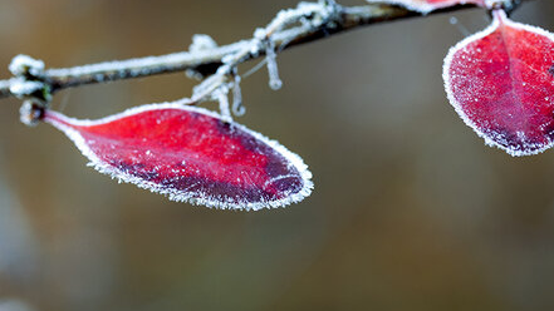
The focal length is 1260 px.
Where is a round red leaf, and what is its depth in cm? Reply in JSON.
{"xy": [515, 85], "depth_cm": 11.8}
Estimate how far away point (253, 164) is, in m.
0.116
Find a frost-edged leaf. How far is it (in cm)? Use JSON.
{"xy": [191, 156], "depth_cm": 11.6}
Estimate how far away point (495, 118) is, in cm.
11.7
